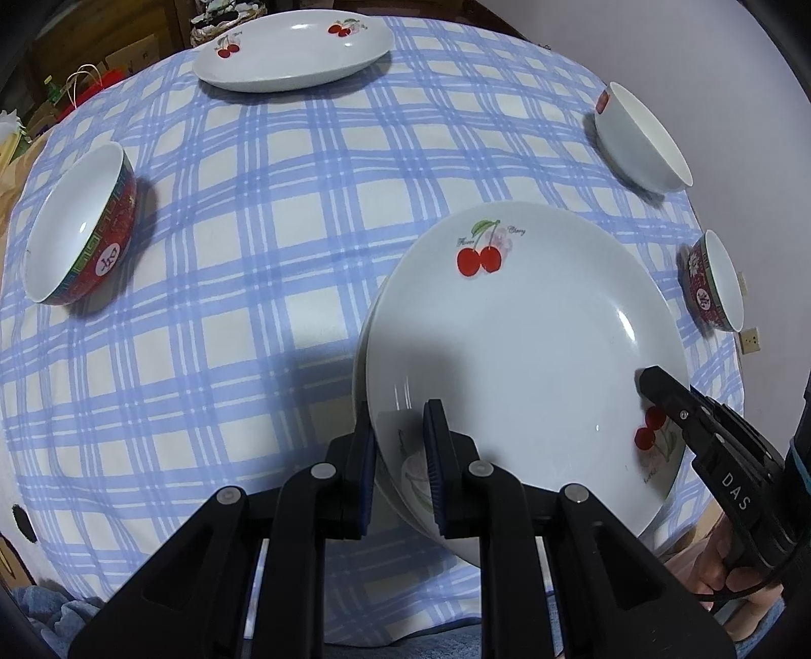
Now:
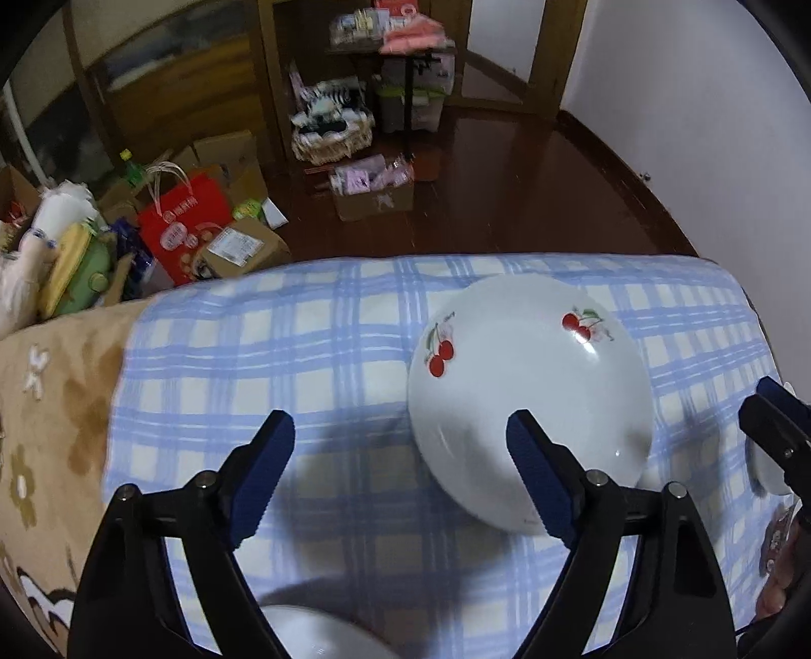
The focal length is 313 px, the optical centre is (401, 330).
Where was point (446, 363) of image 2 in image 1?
[229, 52]
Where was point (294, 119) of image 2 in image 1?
[193, 20]
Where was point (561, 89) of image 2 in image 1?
out of view
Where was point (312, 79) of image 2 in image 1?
out of view
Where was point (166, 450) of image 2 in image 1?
[58, 161]
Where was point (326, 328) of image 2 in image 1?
[166, 63]
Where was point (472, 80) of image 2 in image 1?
out of view
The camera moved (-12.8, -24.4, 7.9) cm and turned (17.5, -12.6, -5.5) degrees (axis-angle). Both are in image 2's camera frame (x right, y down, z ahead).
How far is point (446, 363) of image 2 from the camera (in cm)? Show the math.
Same point in image 1: (229, 52)
Lens distortion: too large to triangulate
Depth ≈ 21.0 cm
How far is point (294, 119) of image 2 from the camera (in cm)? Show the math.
Same point in image 1: (193, 20)
Lens distortion: too large to triangulate
Depth ≈ 82.8 cm
